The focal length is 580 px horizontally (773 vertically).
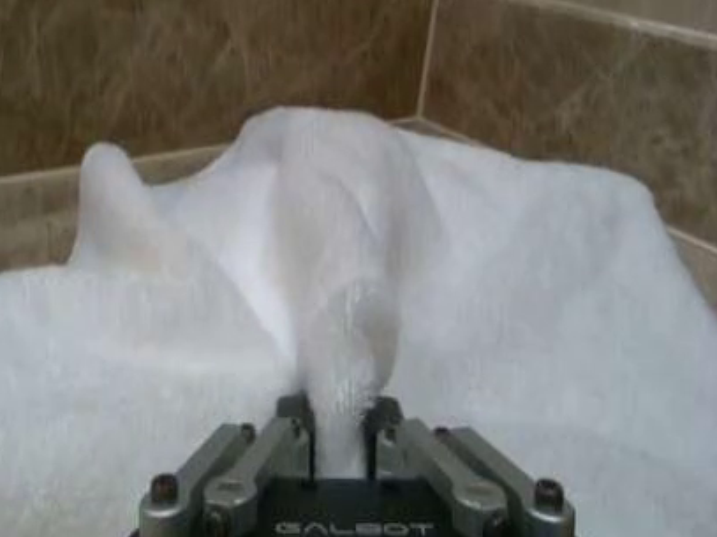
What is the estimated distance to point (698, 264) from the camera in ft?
1.453

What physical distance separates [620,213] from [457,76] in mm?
276

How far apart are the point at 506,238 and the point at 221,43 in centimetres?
23.7

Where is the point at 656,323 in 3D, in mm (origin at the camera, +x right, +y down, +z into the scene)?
(140, 19, 287)

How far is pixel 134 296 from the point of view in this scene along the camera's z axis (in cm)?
21.7

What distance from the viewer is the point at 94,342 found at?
0.202 meters

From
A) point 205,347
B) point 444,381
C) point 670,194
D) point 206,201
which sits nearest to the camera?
point 205,347

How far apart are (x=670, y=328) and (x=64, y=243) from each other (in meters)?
0.304

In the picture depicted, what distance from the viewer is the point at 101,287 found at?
0.713 feet

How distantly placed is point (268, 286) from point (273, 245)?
19 millimetres

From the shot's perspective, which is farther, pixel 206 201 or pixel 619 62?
pixel 619 62

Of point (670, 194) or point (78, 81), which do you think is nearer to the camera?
point (78, 81)

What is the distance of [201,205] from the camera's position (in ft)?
0.902

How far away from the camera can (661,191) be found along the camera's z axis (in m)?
0.485

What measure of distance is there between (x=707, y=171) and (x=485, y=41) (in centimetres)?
20.7

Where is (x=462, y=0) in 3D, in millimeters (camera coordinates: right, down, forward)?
(102, -200, 574)

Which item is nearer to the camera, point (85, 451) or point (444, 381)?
point (85, 451)

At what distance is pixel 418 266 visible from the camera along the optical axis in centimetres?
27.8

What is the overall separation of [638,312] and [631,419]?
64mm

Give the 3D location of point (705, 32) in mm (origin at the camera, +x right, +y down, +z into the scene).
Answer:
(269, -138, 466)

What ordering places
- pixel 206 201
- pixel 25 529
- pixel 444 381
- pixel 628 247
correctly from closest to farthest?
1. pixel 25 529
2. pixel 444 381
3. pixel 206 201
4. pixel 628 247

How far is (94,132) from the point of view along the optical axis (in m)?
0.362

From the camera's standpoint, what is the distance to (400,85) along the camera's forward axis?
584 mm
